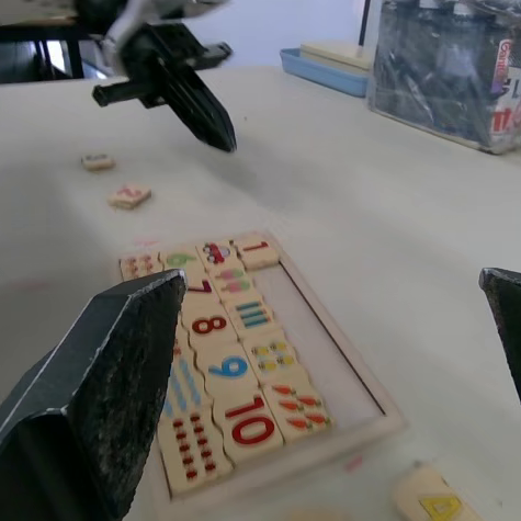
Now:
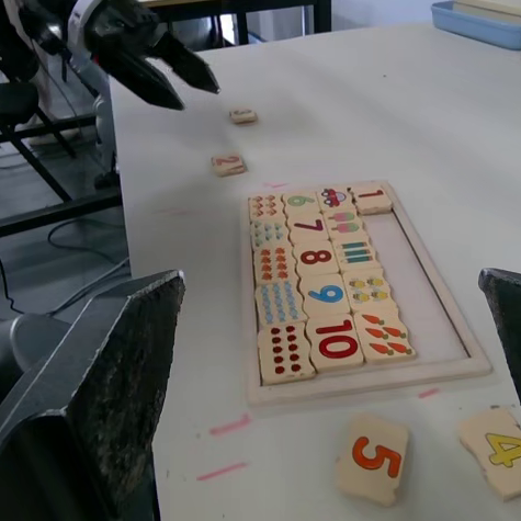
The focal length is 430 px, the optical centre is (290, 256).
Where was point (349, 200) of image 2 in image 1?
[233, 254]
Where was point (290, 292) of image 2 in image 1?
[187, 372]
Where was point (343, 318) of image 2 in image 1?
[253, 394]
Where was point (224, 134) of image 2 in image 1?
[77, 183]
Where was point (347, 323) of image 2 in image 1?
[257, 399]
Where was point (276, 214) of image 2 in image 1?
hidden
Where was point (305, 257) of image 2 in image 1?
[197, 326]
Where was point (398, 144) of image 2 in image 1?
[272, 190]
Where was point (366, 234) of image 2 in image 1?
[259, 292]
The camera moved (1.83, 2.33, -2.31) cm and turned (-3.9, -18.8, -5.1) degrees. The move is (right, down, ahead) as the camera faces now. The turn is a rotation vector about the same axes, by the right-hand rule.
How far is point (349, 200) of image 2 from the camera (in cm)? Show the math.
Match in image 1: (233, 254)
Lens distortion: small
With the camera's turn undone = (233, 254) rotated by (3.9, 18.8, 5.1) degrees = (377, 226)
Disparity in x = 377 - 349 = 28 px
Pixels from centre = 377 - 290 = 87 px
Depth = (focal length × move right - pixels from centre × move ahead) / disparity = (430 × 1.83 - 87 × (-2.31)) / 28 = (786.9 - (-200.97)) / 28 = 987.87 / 28 = 35.3 cm
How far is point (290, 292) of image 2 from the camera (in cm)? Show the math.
Match in image 1: (187, 372)
Lens distortion: small
With the camera's turn undone = (187, 372) rotated by (3.9, 18.8, 5.1) degrees = (322, 335)
Disparity in y = 335 - 292 = 43 px
Pixels from centre = 335 - 256 = 79 px
Depth = (focal length × move down - pixels from centre × move ahead) / disparity = (430 × 2.33 - 79 × (-2.31)) / 43 = (1001.9 - (-182.49)) / 43 = 1184.39 / 43 = 27.5 cm
